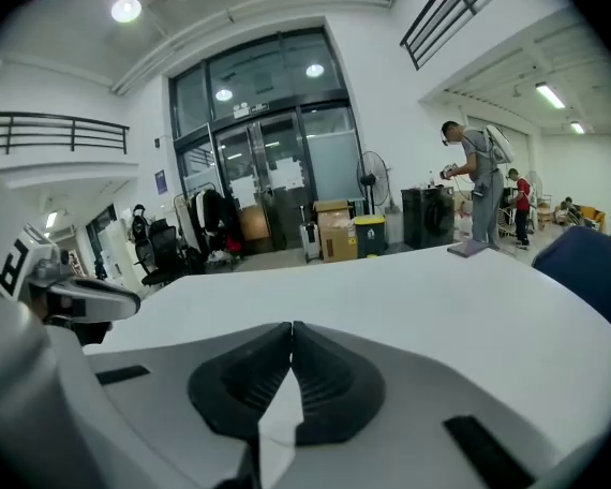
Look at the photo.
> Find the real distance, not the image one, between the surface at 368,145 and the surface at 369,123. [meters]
~0.4 meters
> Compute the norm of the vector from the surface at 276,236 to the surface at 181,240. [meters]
~1.9 meters
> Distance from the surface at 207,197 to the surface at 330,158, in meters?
~2.2 meters
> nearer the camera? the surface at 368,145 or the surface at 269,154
the surface at 368,145
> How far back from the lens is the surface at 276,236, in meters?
~3.1 meters
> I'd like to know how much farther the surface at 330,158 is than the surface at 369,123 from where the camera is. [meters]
~0.5 meters
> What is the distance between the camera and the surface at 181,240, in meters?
~2.7 meters
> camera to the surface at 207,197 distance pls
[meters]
~2.3 meters
